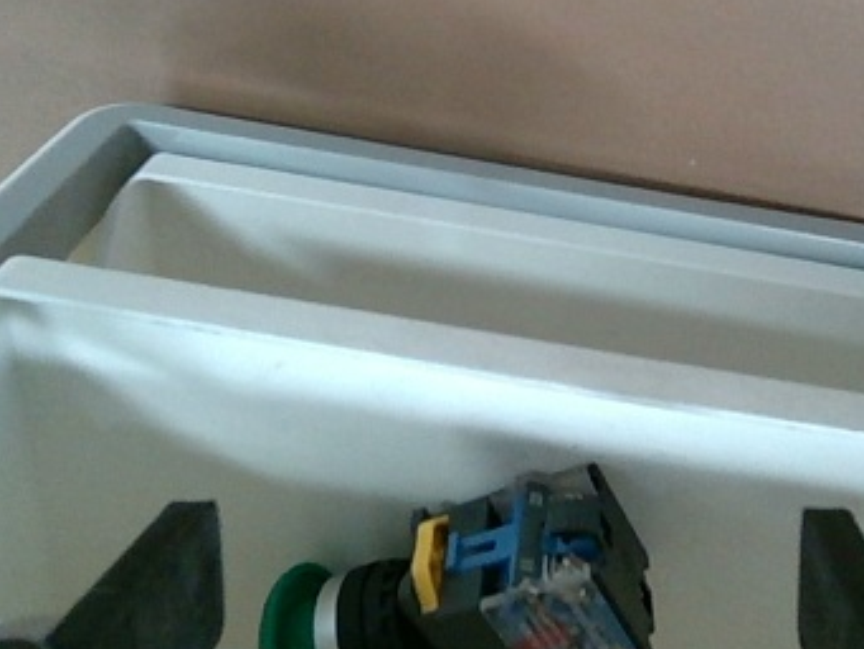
- closest to fingertips between the green-capped button at (513,581) and the open drawer at (591,237): The green-capped button
